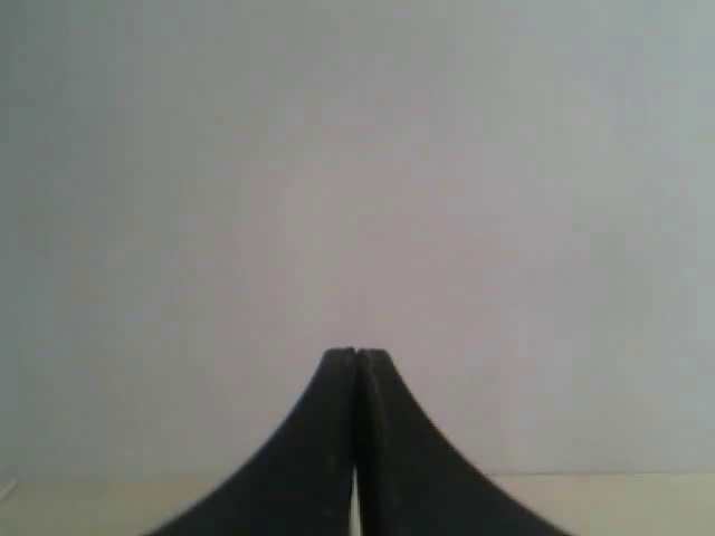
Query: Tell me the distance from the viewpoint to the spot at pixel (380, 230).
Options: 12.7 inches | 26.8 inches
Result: 26.8 inches
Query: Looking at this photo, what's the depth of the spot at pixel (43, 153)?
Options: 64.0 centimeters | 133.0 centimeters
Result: 64.0 centimeters
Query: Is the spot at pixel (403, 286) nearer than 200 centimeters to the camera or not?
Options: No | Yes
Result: Yes
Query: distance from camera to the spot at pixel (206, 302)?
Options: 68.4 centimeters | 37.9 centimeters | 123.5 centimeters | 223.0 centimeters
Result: 68.4 centimeters
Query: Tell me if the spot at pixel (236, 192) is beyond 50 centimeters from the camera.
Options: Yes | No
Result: Yes
